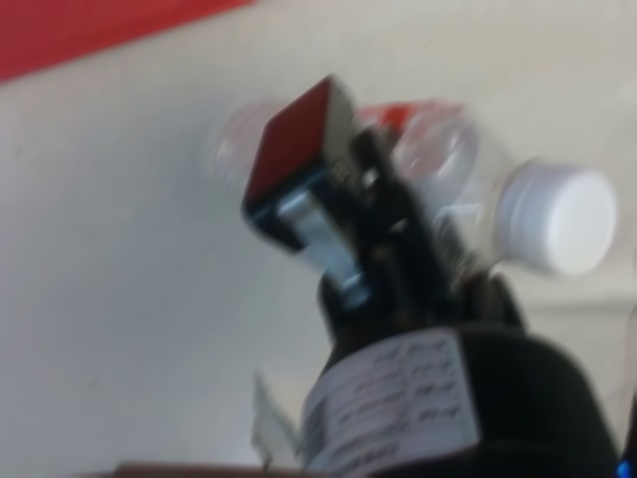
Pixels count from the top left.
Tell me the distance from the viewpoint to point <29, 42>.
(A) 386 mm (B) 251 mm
A
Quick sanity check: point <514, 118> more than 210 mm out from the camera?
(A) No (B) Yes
B
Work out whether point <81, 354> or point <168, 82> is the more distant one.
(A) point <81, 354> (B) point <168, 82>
A
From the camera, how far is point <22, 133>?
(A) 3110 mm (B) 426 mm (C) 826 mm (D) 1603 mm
B
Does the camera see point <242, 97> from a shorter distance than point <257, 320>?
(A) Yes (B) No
A
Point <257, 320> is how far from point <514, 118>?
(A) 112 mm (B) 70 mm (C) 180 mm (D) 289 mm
D
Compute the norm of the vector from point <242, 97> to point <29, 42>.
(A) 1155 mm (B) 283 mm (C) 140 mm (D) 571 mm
C
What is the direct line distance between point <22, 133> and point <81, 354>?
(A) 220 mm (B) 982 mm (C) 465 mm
A
